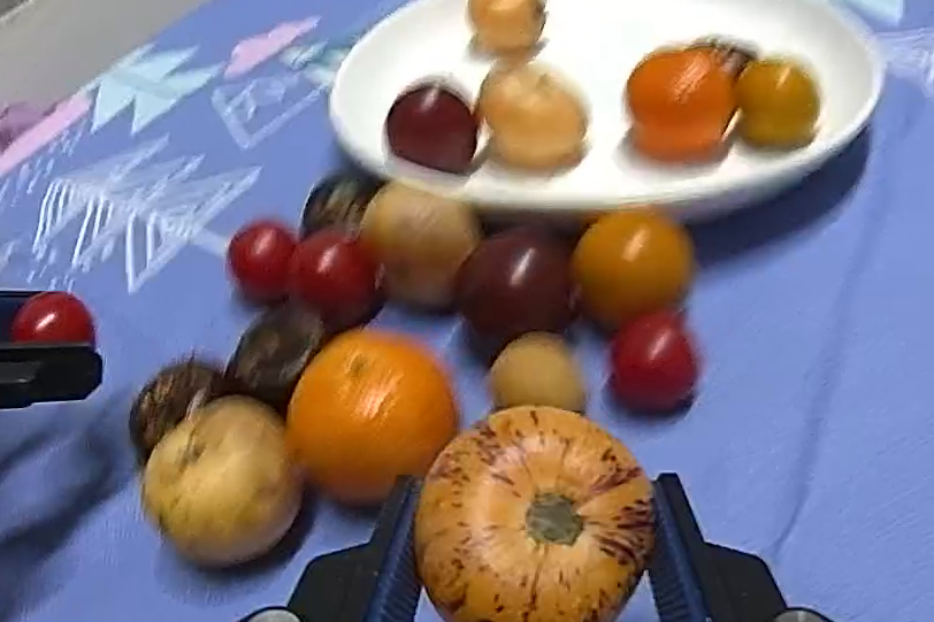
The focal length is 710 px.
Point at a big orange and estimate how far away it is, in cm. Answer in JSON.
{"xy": [374, 413], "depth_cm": 17.4}
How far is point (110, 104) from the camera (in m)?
0.435
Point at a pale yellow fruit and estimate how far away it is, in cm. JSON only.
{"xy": [221, 485], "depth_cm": 16.4}
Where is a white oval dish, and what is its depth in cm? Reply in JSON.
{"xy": [617, 2], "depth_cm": 39.1}
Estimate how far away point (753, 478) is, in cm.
18.6
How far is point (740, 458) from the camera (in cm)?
19.1
